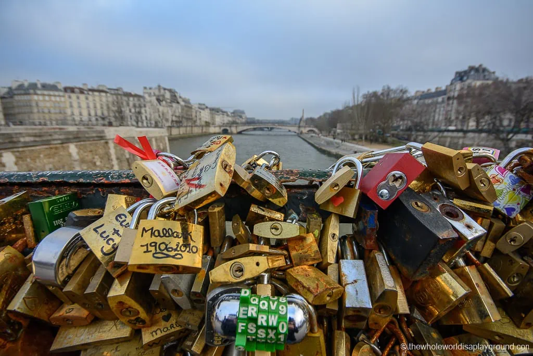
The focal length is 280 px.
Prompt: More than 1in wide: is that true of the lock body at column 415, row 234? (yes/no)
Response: yes

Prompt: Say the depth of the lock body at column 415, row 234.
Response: 7.9in

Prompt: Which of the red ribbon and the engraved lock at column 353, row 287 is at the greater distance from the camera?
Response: the red ribbon

